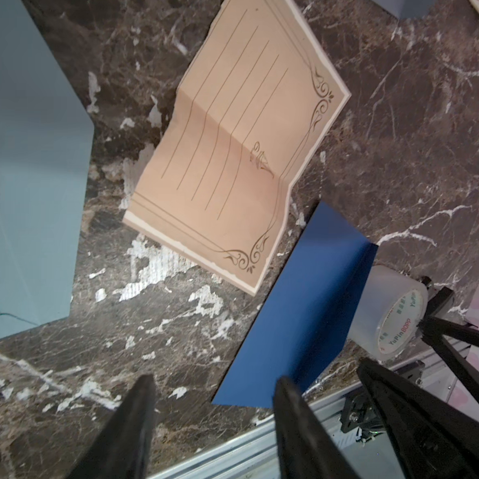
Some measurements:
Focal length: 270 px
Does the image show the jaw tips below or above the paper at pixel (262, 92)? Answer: below
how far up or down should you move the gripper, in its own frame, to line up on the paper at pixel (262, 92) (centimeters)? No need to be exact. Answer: up: 9 cm
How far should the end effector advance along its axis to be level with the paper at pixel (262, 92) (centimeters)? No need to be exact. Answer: ~16 cm
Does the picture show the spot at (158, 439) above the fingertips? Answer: no
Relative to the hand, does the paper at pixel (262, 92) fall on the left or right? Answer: right
